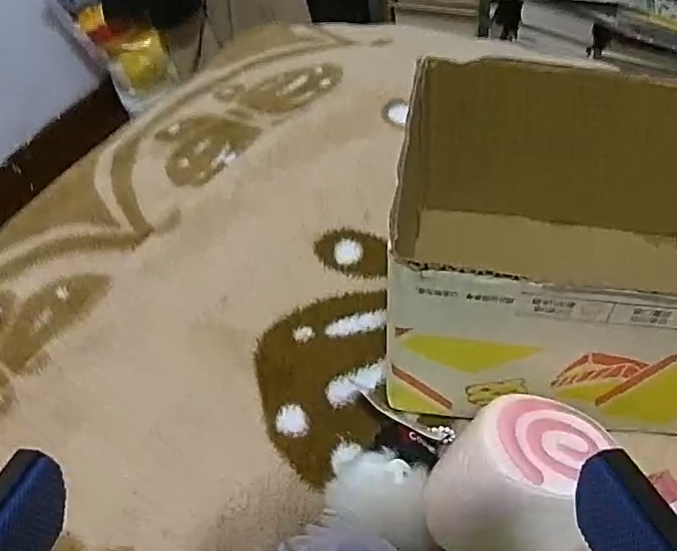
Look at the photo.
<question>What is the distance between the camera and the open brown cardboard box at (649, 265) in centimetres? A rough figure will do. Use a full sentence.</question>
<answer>Looking through the camera, the open brown cardboard box at (649, 265) is about 34cm away.</answer>
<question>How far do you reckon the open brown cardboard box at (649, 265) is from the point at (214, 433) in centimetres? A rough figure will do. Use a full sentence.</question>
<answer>The Euclidean distance from the open brown cardboard box at (649, 265) to the point at (214, 433) measures 27cm.</answer>
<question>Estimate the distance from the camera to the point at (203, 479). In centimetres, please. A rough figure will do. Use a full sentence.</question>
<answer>The picture puts the point at (203, 479) at a depth of 28cm.</answer>
